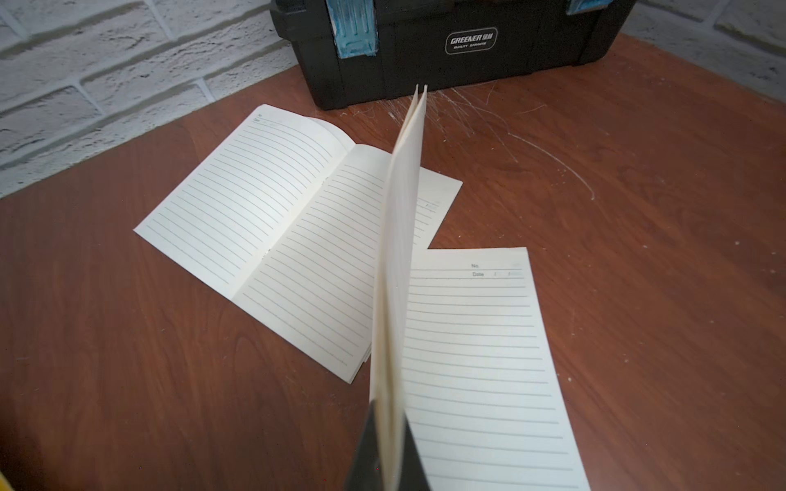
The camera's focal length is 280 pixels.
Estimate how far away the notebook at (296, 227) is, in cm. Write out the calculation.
Actual size ≈ 21.4 cm
Edge pixels: (241, 307), (355, 143)
Size in pixels = √((355 - 241)² + (307 - 143)²) = 200 px
Distance from the camera = focal length × actual size / size in pixels = 280 × 21.4 / 200 = 30.0 cm
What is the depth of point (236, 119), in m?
0.398
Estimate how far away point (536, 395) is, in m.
0.201
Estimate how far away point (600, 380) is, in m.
0.202
